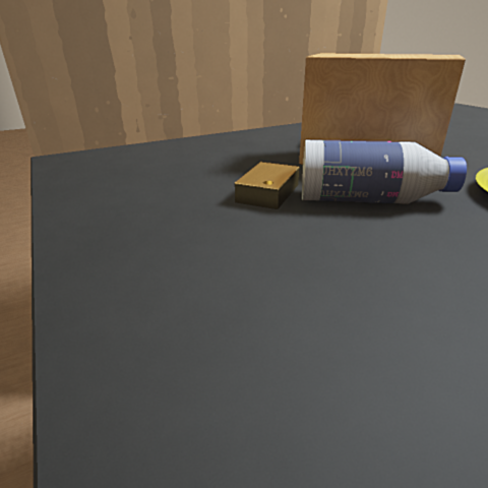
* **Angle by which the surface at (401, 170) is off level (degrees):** 66
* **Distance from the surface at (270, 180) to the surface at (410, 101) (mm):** 165
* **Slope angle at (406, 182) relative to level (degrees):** 87
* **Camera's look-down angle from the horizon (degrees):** 30
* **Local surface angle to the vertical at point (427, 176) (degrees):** 12
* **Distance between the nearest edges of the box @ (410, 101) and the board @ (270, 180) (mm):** 67
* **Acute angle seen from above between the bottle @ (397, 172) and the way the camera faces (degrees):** 83
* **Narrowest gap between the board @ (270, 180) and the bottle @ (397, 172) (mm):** 6
